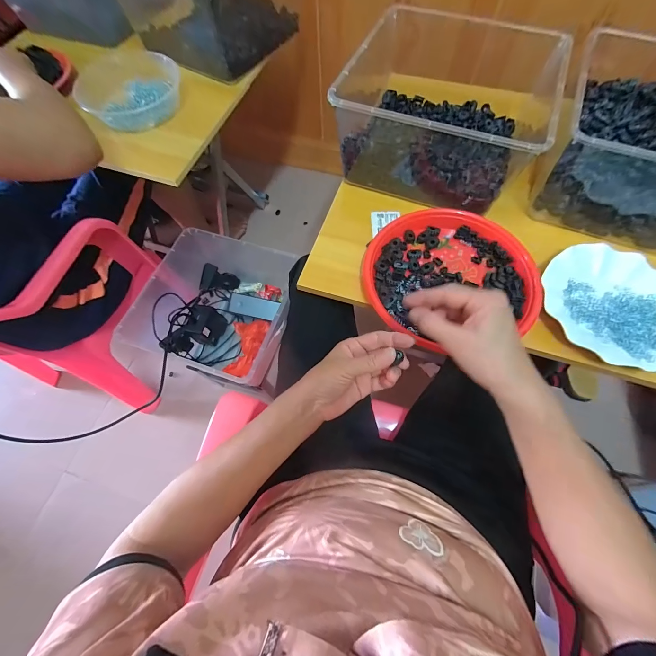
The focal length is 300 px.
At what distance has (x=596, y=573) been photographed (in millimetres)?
258

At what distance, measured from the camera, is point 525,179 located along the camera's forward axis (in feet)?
1.795

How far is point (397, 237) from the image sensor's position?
481 millimetres

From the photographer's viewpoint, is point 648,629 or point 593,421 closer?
point 648,629

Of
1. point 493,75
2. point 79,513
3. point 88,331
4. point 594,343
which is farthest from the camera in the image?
point 79,513

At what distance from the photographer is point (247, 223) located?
1188mm

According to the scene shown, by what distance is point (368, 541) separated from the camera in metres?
0.268

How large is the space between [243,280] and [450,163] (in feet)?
1.779

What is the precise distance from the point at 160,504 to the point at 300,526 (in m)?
0.141

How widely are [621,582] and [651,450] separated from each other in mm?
904

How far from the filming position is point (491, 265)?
46.1 cm

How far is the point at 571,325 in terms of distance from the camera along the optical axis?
41.2cm

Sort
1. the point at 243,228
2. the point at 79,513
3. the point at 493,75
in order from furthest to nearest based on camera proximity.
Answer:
1. the point at 79,513
2. the point at 243,228
3. the point at 493,75

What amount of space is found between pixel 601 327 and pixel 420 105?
52.0cm

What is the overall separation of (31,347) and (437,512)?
712mm

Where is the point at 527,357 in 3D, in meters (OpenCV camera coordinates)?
(0.177, 0.026, 0.271)

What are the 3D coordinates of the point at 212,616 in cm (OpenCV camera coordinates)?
(-7.7, 19.2, 20.3)

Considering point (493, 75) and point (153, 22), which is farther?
point (493, 75)

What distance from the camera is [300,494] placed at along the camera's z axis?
34.5 cm

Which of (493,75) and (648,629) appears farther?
(493,75)

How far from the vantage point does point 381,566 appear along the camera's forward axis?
0.826 feet

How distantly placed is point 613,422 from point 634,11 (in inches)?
38.14

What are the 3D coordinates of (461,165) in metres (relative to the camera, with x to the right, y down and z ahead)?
(0.215, -0.260, 0.490)
